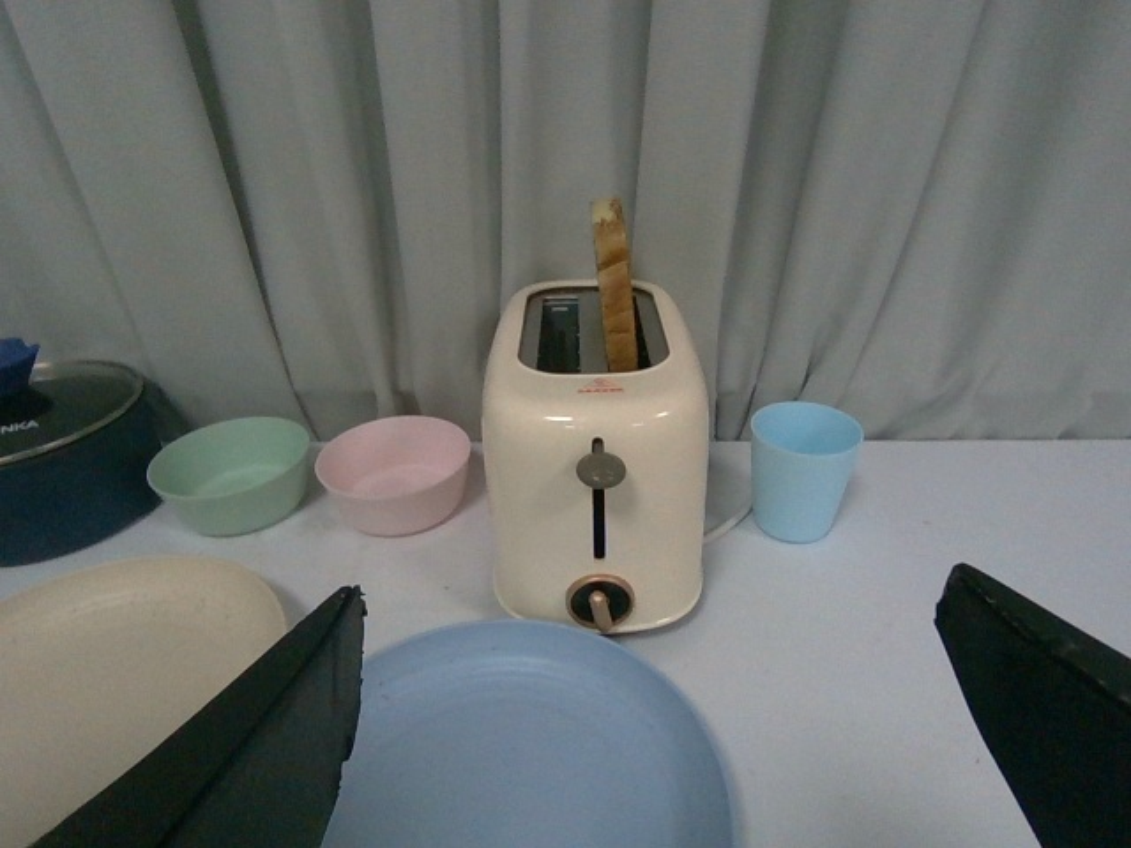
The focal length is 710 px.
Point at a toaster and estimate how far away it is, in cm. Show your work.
Pixel: (594, 451)
Opposite edges: (485, 456), (707, 456)
Size in the image = 707 - 485 = 222 px
Actual size ≈ 11.9 cm
Depth = focal length · actual size / size in the image = 710 · 11.9 / 222 = 38.1 cm
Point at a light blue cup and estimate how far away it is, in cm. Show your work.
Pixel: (796, 495)
Opposite edges: (807, 403), (807, 541)
Size in the image = 541 - 403 = 138 px
Actual size ≈ 9.9 cm
Depth = focal length · actual size / size in the image = 710 · 9.9 / 138 = 50.9 cm
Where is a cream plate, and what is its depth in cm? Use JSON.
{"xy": [115, 649], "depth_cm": 43.2}
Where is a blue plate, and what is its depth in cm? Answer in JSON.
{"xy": [523, 734], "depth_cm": 37.1}
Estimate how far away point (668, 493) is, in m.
0.37
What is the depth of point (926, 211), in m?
0.50
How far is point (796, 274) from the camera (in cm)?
52.3
